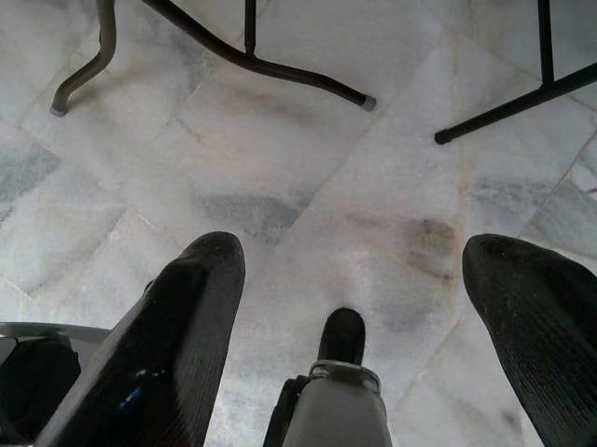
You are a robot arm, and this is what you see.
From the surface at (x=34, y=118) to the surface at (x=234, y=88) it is 431 millimetres.
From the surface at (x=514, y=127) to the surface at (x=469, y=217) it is 187 millimetres.
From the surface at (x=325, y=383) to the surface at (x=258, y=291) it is 384 millimetres.
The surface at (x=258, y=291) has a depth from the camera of 668 millimetres.
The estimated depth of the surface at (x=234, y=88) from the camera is 740 millimetres.
